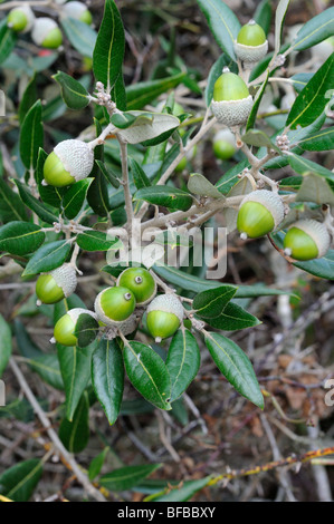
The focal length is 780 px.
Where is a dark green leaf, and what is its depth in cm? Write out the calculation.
Pixel: (108, 377)
Edge pixels: (106, 340), (111, 424)
Size in pixels = √((111 - 106)² + (424 - 340)²) = 84 px
Physical size ≈ 3.2 cm
Depth = focal length · physical size / size in pixels = 780 · 3.2 / 84 = 29.7 cm
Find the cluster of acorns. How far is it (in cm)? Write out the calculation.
Pixel: (112, 306)
Edge pixels: (38, 300), (183, 311)
Size in pixels = √((183 - 38)² + (311 - 300)²) = 145 px
Physical size ≈ 5.4 cm
Depth = focal length · physical size / size in pixels = 780 · 5.4 / 145 = 29.0 cm
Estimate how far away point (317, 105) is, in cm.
27.6
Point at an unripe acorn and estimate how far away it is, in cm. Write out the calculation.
Pixel: (231, 99)
Edge pixels: (227, 67), (235, 125)
Size in pixels = √((235 - 227)² + (125 - 67)²) = 59 px
Physical size ≈ 2.0 cm
Depth = focal length · physical size / size in pixels = 780 · 2.0 / 59 = 26.4 cm
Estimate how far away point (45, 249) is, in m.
0.301
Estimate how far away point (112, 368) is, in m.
0.300
